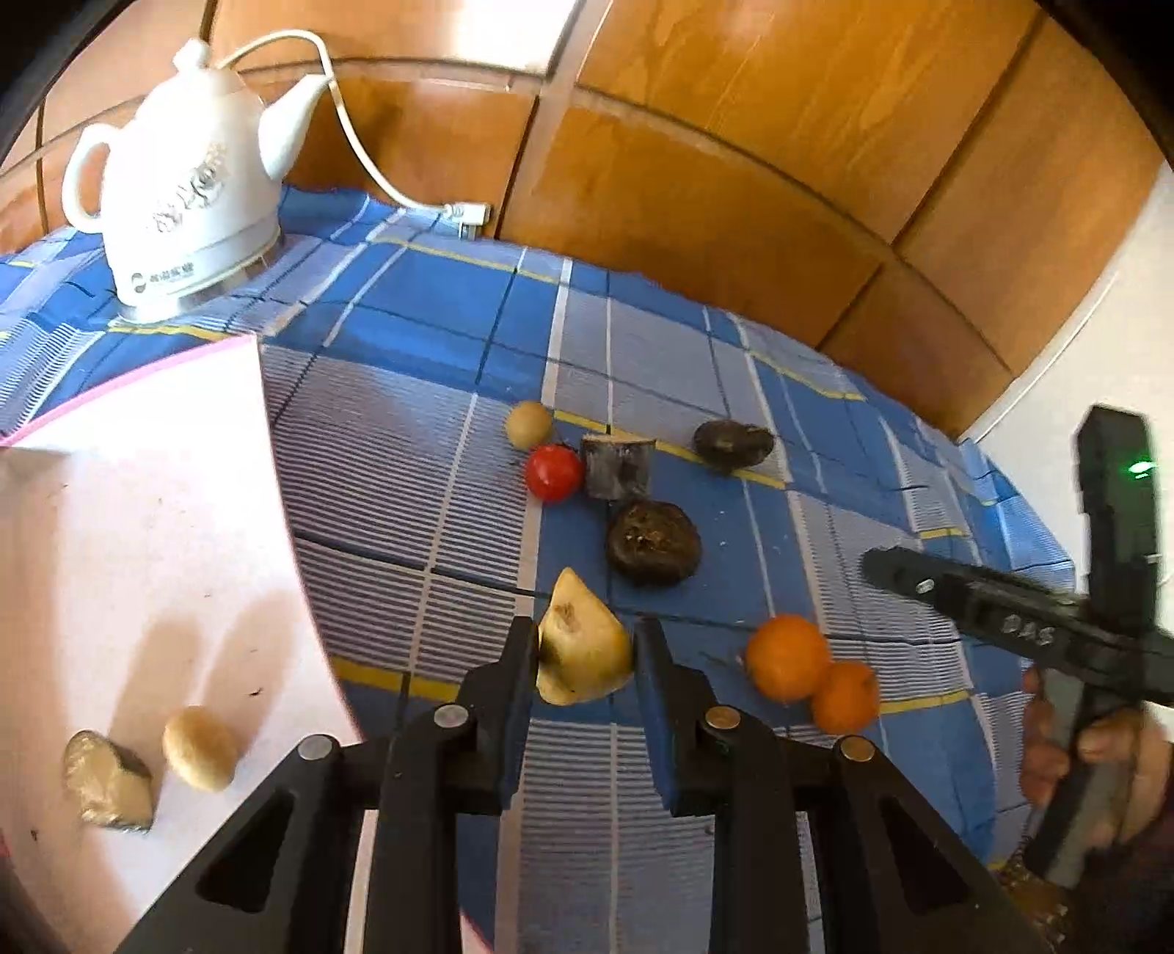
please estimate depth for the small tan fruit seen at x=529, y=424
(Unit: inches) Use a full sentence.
The small tan fruit seen at x=529, y=424 sits 8.4 inches from the camera.
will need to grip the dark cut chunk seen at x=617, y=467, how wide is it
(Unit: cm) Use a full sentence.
A gripper closing on the dark cut chunk seen at x=617, y=467 needs an opening of about 3.0 centimeters.
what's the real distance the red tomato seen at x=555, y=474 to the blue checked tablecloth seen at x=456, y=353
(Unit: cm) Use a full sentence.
The direct distance between the red tomato seen at x=555, y=474 and the blue checked tablecloth seen at x=456, y=353 works out to 10.8 centimeters.
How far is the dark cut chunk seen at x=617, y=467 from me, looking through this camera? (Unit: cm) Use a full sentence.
From the lens, the dark cut chunk seen at x=617, y=467 is about 20.0 centimeters away.
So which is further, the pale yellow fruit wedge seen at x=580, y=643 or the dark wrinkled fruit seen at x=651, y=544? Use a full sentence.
Looking at the pale yellow fruit wedge seen at x=580, y=643 and the dark wrinkled fruit seen at x=651, y=544, the one further back is the dark wrinkled fruit.
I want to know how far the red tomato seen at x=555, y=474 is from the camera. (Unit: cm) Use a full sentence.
The red tomato seen at x=555, y=474 appears at a camera distance of 20.0 centimeters.
